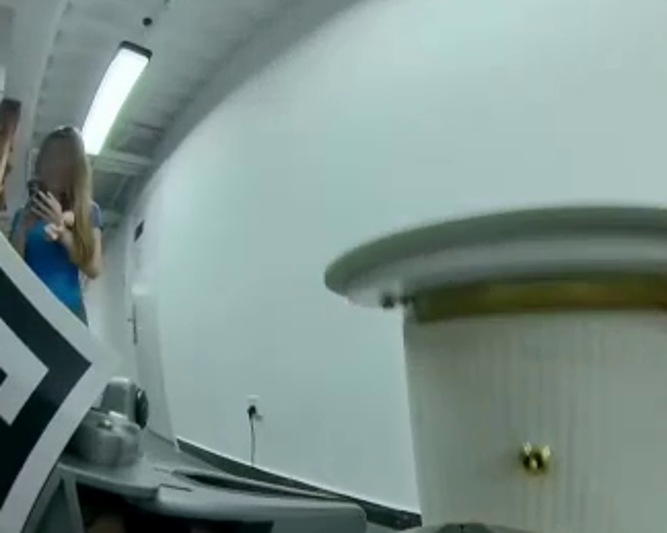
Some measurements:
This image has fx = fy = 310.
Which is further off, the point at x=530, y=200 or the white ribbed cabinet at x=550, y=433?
the point at x=530, y=200
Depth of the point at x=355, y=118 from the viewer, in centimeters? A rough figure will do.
about 114 centimeters
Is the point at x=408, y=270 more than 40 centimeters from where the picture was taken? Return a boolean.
false
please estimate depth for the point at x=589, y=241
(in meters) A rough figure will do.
about 0.13 meters
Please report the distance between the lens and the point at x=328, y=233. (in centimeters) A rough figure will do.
about 113 centimeters
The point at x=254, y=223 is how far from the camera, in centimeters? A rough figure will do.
about 146 centimeters
